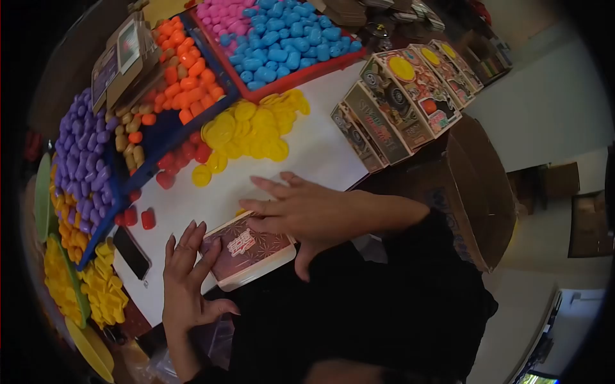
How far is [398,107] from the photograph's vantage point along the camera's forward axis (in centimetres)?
30.6

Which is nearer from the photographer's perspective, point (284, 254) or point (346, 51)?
point (284, 254)

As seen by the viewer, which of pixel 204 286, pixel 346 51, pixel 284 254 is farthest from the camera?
pixel 346 51

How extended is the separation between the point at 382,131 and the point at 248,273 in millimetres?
344

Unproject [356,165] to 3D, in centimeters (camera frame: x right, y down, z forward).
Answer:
(8.7, -6.3, 47.9)

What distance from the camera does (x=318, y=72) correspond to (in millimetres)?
439

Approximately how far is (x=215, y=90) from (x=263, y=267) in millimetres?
408

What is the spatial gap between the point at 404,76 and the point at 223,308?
43.8 cm

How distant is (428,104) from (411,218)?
21.7 cm

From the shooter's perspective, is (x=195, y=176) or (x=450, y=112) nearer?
(x=450, y=112)

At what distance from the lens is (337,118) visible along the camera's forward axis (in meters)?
0.457

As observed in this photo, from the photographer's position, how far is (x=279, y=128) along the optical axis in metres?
0.428

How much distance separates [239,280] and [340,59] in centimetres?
53.7

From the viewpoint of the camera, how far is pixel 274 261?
0.791 ft

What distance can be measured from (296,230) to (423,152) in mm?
606

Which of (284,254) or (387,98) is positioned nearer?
(284,254)

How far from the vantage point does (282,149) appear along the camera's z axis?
43.4cm

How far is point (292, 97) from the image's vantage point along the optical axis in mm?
453

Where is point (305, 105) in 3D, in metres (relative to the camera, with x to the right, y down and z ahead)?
(-0.039, -0.215, 0.457)

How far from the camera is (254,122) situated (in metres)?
0.410

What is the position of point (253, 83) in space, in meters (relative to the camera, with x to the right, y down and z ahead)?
(-0.152, -0.244, 0.381)

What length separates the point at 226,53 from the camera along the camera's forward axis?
1.347ft

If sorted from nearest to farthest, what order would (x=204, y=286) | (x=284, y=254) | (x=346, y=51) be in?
(x=284, y=254) < (x=204, y=286) < (x=346, y=51)
